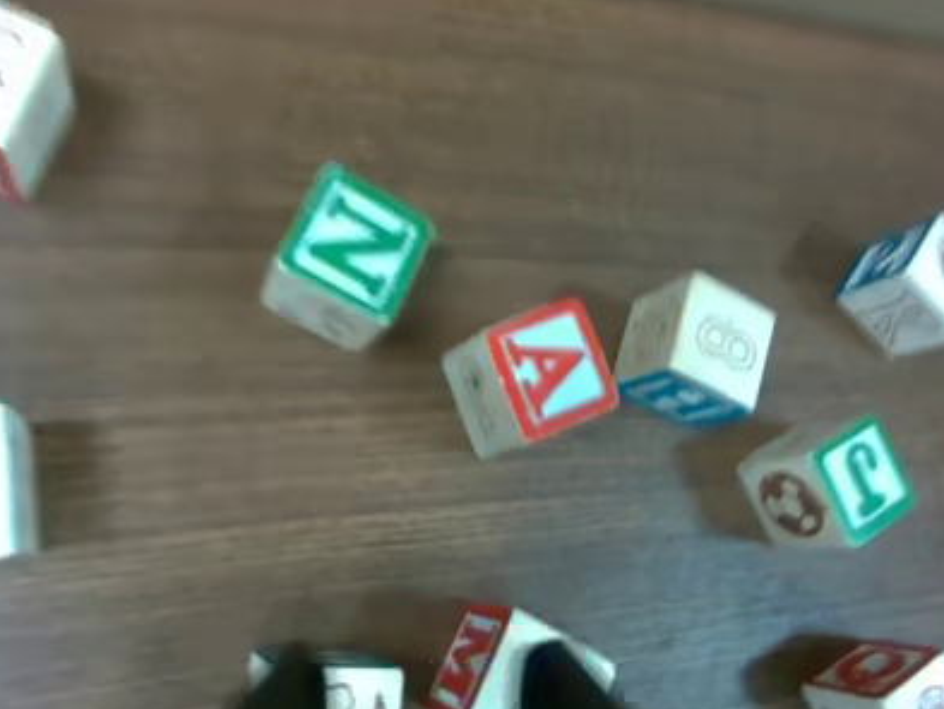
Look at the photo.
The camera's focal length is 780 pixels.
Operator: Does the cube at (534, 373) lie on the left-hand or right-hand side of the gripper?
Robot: Right.
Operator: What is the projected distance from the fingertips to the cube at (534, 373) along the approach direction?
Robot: 0.102 metres.
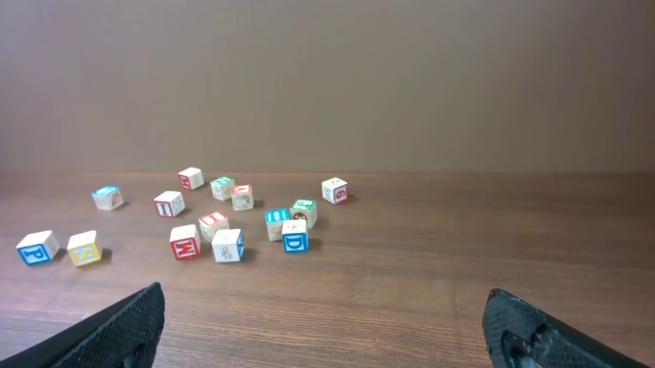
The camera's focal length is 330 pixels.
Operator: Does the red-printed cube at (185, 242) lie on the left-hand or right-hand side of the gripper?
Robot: Left.
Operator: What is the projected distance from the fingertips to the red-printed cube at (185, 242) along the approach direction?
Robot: 0.277 metres.
